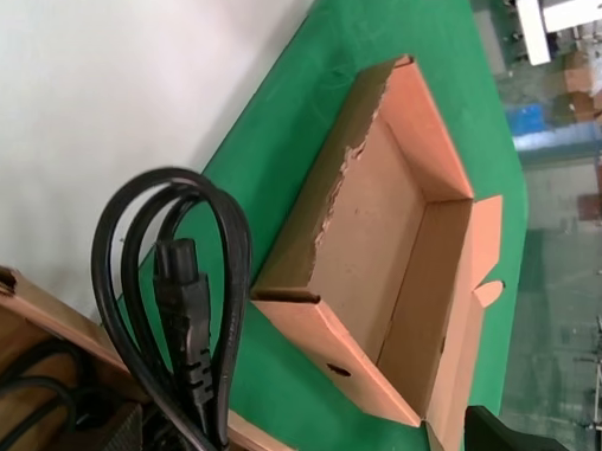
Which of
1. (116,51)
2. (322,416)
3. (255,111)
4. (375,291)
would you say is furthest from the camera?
(375,291)

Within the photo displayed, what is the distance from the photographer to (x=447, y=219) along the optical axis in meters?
0.491

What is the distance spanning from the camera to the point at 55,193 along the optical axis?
214 millimetres

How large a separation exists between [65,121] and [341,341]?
0.195 m

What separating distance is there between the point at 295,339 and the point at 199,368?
0.473ft

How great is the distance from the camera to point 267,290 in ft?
0.932

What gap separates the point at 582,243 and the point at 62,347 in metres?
6.199

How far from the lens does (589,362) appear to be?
493.1 cm

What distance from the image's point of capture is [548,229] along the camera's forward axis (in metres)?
4.424

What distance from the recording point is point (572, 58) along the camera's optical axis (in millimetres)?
5719

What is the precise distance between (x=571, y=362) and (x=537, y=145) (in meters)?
2.113

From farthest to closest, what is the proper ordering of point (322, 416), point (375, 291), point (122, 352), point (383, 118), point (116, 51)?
point (383, 118) > point (375, 291) > point (322, 416) > point (116, 51) > point (122, 352)

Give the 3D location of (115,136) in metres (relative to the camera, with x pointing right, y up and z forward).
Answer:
(-0.097, 0.047, 0.241)

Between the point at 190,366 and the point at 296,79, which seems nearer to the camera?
the point at 190,366

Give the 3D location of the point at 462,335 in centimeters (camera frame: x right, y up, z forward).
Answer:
(19.8, -13.5, 57.2)

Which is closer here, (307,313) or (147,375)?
(147,375)

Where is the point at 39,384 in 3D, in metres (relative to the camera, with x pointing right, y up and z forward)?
(-0.103, -0.062, 0.178)

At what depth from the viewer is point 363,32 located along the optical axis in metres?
0.432

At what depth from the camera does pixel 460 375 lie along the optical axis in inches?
22.04

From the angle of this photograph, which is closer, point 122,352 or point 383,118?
point 122,352

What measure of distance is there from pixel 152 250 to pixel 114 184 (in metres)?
0.040

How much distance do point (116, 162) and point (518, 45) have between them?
5.112m

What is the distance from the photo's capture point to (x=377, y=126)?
44.1 cm
